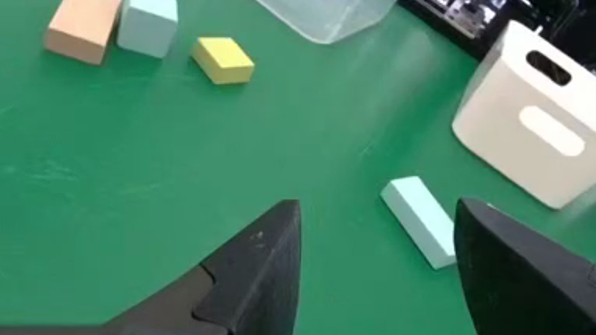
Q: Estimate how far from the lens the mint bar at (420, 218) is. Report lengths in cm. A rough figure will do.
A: 32 centimeters, roughly.
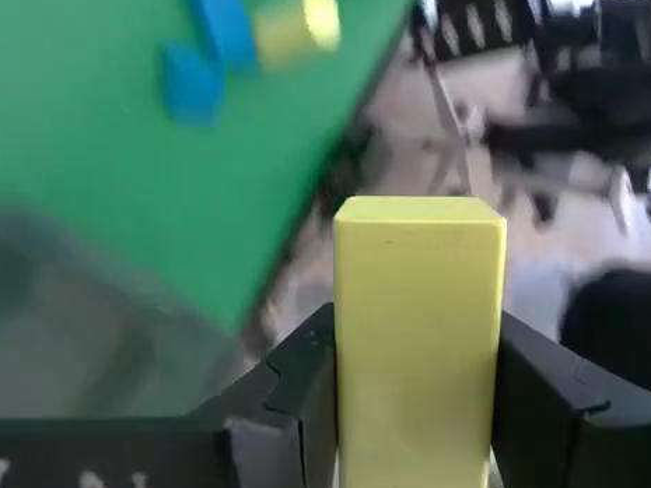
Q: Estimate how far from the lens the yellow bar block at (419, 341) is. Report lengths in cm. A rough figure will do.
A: 8 centimeters, roughly.
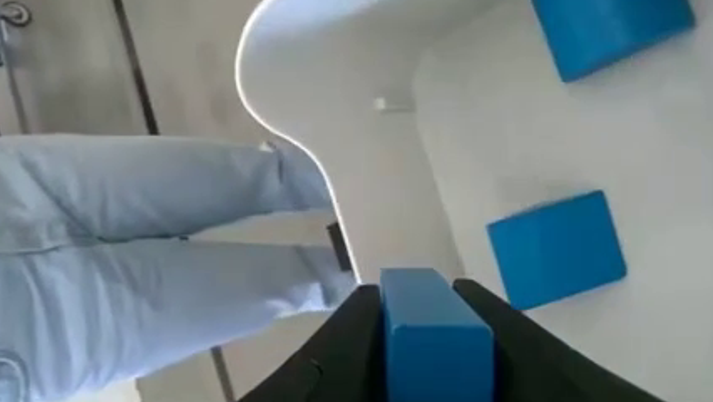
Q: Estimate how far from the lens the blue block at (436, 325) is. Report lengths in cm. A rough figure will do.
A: 7 centimeters, roughly.
